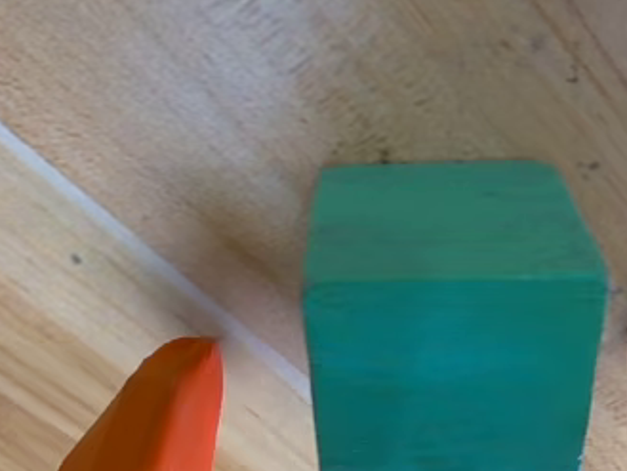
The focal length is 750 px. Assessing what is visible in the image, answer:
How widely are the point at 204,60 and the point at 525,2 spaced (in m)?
0.051

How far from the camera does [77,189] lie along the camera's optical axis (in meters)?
0.138

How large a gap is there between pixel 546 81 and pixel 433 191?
0.027 m

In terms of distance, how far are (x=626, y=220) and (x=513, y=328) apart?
4.9cm

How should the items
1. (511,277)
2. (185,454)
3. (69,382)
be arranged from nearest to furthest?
(511,277), (185,454), (69,382)

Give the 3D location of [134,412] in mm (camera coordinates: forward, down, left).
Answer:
(113, 27, 27)

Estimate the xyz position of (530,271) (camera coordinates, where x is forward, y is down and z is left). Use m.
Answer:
(0.094, 0.005, -0.028)

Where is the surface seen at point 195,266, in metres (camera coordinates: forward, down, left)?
(0.144, 0.006, 0.022)

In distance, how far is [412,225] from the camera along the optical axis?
10.8cm

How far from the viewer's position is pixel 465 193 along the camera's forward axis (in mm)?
117

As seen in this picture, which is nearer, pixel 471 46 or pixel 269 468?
pixel 471 46

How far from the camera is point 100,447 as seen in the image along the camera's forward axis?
10.6 cm

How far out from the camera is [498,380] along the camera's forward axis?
10.1 cm

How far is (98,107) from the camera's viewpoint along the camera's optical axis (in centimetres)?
13.1

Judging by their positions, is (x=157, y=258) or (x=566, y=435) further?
(x=157, y=258)

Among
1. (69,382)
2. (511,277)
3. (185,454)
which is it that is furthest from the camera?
(69,382)

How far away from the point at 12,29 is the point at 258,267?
0.183ft

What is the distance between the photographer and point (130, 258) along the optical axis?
0.472 ft

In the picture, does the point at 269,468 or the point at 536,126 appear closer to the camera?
the point at 536,126

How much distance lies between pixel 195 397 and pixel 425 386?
0.132 ft

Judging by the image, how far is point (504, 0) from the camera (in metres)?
0.118

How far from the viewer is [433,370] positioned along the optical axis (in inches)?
3.98

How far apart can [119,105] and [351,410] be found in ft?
0.212
